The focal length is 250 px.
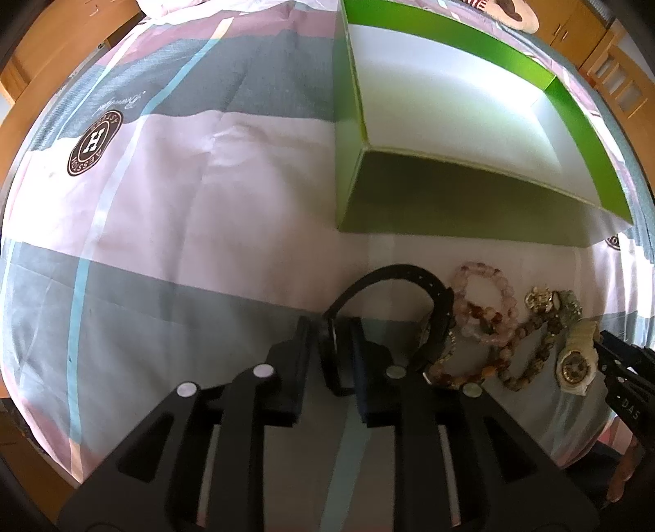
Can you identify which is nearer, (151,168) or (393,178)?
(393,178)

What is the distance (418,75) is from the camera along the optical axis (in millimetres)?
187

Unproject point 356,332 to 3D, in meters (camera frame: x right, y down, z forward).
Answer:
(0.013, 0.032, 0.110)

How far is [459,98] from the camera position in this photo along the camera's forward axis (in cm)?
18.3

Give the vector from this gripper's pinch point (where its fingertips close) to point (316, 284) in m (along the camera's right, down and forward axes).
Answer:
(-0.006, -0.023, 0.001)

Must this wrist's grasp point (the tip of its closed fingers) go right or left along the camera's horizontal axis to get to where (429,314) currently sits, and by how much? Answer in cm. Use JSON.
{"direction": "right", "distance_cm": 5.7}

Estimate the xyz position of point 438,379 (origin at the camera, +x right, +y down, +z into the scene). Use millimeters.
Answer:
(62, 66, 119)

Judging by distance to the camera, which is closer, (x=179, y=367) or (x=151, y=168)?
(x=179, y=367)

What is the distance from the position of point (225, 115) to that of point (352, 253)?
0.141 m

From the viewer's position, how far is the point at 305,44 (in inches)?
7.47

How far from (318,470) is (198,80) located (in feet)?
1.032

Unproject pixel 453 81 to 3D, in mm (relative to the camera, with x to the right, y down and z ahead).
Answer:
(134, -189, 191)

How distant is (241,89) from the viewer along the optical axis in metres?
0.165

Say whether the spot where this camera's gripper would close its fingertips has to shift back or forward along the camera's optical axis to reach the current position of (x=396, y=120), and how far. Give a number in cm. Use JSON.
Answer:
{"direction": "forward", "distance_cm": 3.5}

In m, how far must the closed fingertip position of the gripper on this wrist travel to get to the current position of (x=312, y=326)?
0.010

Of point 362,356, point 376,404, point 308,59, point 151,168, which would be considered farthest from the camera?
point 308,59

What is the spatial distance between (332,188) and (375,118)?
0.072m

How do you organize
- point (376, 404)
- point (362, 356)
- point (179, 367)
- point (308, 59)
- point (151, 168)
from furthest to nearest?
1. point (308, 59)
2. point (151, 168)
3. point (179, 367)
4. point (362, 356)
5. point (376, 404)

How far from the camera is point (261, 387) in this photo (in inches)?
2.77

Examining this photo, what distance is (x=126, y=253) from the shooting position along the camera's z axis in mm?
125

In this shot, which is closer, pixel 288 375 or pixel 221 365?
pixel 288 375

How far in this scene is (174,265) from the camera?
0.127 meters

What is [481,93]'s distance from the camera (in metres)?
0.193

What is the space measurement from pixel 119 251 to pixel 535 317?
0.957ft

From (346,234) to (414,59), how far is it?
0.692 feet

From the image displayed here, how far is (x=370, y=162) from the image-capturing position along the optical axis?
75 mm

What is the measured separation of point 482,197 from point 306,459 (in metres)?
0.156
